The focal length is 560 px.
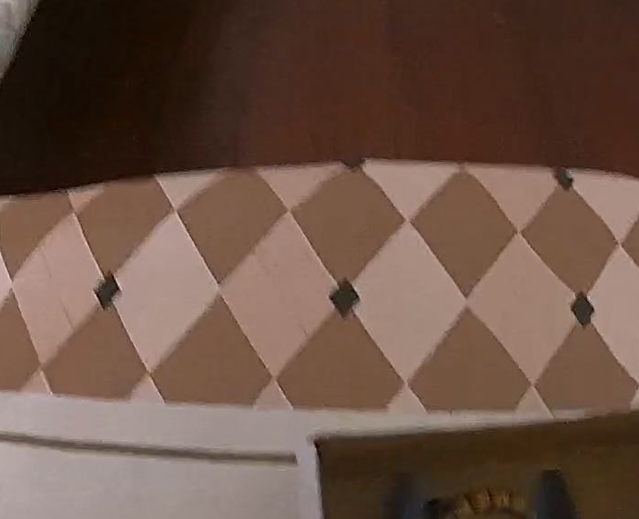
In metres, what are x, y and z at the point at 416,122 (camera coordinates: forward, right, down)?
(0.903, 0.152, -0.230)

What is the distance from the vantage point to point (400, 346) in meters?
0.254

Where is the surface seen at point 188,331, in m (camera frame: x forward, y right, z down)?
(0.259, -0.063, 0.032)

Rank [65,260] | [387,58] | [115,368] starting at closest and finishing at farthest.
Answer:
[115,368] < [65,260] < [387,58]

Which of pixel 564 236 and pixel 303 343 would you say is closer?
pixel 303 343

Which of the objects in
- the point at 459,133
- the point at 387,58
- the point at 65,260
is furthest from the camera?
the point at 387,58

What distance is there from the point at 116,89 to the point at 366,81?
45.0cm

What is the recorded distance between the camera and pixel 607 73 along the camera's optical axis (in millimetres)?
984

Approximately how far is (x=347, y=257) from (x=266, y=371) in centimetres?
6.8

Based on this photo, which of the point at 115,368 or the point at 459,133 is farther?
the point at 459,133

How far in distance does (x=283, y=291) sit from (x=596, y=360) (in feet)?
0.520

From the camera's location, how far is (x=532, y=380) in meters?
0.246

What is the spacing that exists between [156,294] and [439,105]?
0.762 metres

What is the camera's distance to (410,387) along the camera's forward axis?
24.6cm

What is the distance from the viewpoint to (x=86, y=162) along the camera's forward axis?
876mm

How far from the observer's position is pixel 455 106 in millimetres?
921

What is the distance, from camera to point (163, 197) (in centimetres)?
29.0

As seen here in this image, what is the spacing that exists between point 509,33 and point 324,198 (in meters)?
0.919

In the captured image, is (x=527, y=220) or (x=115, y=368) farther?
(x=527, y=220)

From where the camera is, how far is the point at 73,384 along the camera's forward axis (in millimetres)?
248

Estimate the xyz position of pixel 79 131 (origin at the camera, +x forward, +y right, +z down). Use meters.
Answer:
(0.905, -0.431, -0.230)

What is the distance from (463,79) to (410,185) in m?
0.747

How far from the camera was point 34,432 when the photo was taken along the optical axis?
0.781ft
